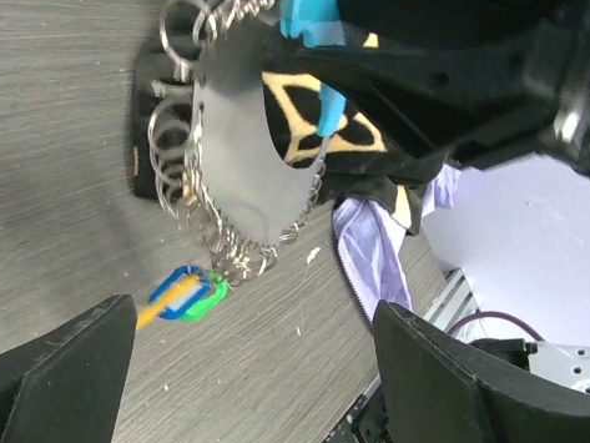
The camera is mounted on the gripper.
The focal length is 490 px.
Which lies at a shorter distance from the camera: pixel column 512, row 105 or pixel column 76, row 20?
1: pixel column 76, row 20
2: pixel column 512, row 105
2
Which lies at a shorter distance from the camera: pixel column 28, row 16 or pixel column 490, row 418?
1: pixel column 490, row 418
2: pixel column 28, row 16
1
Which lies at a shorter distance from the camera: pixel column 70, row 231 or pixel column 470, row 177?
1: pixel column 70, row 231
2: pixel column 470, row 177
1
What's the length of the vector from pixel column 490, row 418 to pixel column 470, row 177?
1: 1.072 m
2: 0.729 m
2
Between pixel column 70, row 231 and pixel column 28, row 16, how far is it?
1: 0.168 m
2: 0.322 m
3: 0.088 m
1
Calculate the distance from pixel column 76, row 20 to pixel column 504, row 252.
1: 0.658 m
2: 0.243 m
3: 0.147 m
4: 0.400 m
1
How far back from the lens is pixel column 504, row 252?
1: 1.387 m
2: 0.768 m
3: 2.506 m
2
